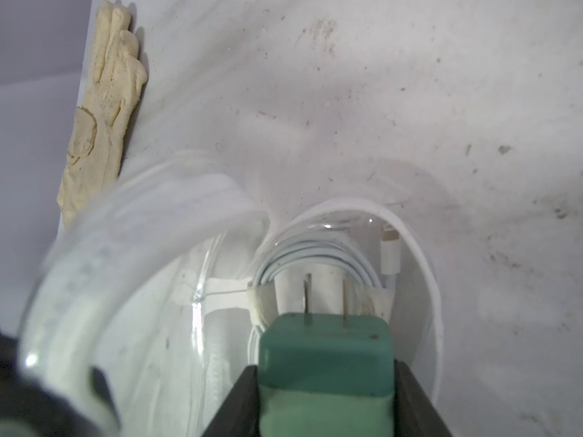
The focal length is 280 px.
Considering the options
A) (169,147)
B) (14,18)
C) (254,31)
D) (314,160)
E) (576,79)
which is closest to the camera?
(576,79)

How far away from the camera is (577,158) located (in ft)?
0.236

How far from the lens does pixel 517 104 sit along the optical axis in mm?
82

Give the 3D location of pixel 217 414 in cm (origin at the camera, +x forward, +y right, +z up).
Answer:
(7.4, -1.9, -4.8)

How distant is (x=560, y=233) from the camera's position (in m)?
0.074

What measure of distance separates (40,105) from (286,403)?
1.692 ft

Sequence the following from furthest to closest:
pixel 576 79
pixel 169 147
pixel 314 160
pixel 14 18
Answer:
pixel 14 18 → pixel 169 147 → pixel 314 160 → pixel 576 79

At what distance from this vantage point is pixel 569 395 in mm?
71

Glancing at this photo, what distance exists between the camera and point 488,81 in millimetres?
88

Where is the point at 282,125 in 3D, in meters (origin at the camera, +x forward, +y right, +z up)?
(0.151, -0.004, 0.047)

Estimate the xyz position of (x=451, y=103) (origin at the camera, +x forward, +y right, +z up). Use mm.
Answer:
(95, 59, 39)

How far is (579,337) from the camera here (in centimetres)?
7.0

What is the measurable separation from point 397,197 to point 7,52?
0.514m

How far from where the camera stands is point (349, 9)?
126 millimetres

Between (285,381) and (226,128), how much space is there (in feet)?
0.483

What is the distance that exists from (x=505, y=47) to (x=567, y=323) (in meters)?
0.084

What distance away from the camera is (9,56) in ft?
1.276

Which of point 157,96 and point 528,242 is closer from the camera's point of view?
point 528,242

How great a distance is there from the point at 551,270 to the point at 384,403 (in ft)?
0.205

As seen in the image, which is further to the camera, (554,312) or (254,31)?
(254,31)

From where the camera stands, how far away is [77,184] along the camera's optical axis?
36.1 centimetres

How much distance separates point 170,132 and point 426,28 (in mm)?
198

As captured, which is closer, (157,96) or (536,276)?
(536,276)
